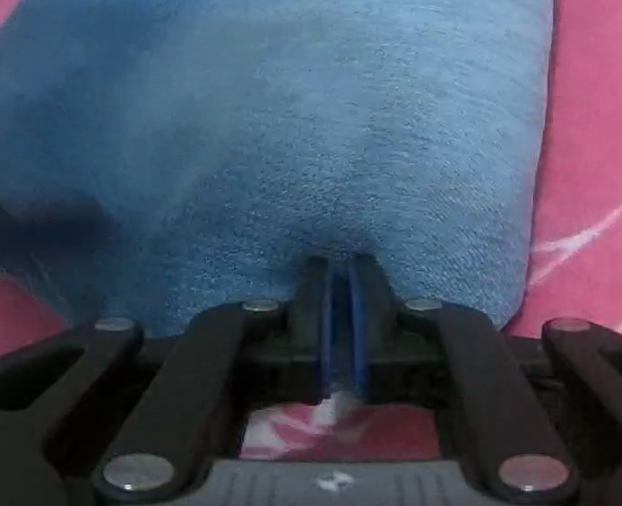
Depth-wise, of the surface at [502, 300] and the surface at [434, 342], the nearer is the surface at [434, 342].
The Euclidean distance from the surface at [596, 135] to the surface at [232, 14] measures 5 inches.
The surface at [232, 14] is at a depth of 8 inches.
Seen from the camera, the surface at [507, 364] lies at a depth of 3 inches.
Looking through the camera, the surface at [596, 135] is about 7 inches away.
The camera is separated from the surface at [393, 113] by 7 inches.
